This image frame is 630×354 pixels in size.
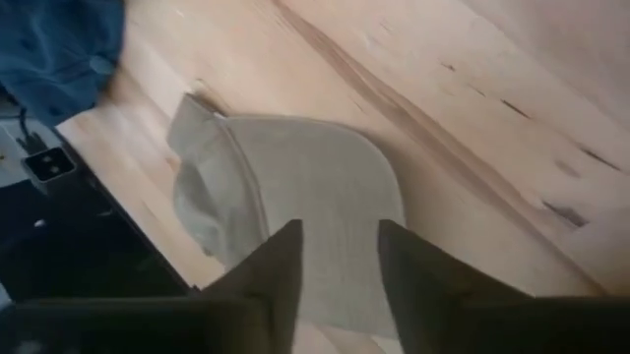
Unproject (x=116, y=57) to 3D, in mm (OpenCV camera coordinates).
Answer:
(-167, -103, 269)

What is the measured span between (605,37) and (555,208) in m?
0.067

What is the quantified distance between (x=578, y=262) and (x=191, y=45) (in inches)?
9.91

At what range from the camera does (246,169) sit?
0.187 meters

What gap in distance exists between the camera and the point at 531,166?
5.28 inches

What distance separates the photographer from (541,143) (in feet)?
0.422

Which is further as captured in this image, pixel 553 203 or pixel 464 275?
pixel 553 203

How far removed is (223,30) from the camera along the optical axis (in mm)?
199

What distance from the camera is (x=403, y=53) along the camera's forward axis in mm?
146

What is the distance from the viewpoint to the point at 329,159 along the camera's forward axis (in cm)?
16.9

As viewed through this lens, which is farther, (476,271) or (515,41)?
(515,41)

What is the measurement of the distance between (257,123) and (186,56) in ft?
0.282

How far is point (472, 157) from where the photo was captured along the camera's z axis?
5.75 inches

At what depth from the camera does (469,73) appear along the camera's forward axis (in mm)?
134

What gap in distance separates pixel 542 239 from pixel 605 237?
0.021 metres

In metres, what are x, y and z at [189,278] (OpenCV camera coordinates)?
(-0.147, 0.119, 0.379)

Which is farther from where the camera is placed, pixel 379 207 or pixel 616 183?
pixel 379 207

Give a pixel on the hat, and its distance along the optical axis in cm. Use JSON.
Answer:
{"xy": [286, 210], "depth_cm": 17.8}
